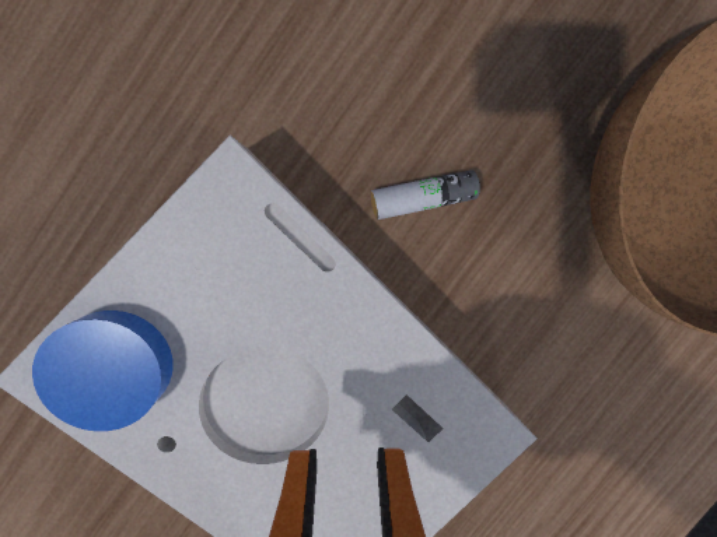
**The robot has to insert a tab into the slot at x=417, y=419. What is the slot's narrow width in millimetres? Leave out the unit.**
10

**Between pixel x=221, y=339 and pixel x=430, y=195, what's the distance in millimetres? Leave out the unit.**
111

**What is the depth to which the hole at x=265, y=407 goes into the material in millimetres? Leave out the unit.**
6

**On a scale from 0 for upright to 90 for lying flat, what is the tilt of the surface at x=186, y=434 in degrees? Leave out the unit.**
90

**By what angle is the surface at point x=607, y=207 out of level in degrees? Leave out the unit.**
84

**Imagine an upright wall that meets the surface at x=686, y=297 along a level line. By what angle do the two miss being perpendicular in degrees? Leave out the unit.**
46

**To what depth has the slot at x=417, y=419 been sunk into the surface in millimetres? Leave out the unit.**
16

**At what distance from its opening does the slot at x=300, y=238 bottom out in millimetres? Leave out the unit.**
4

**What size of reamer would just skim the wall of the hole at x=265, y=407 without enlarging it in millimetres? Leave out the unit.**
55

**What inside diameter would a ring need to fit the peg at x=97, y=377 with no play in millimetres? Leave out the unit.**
44

